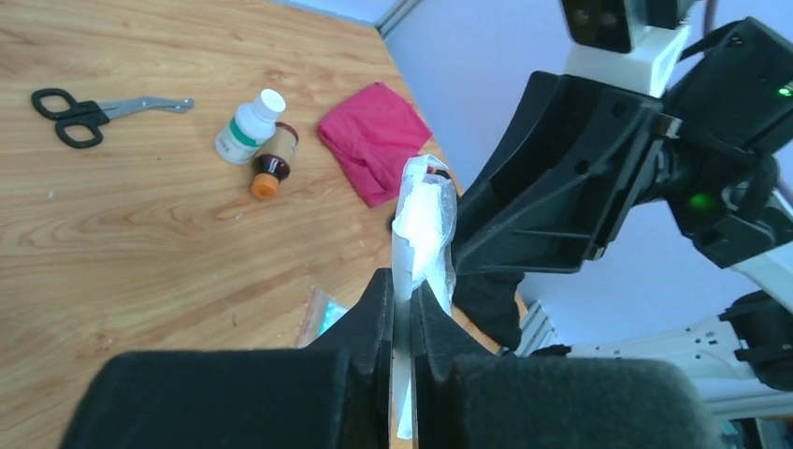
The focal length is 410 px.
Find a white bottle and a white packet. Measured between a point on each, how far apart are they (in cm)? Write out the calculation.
White bottle: pixel (249, 130), depth ≈ 44.0 cm
White packet: pixel (422, 228), depth ≈ 12.6 cm
Gap across the image ≈ 20.5 cm
Depth gap = 44.0 - 12.6 = 31.4 cm
Total distance = √(gap across the image² + depth gap²) = √(20.5² + 31.4²) = 37.5 cm
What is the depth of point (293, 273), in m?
0.48
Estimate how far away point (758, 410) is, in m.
0.65
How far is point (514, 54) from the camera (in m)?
0.81
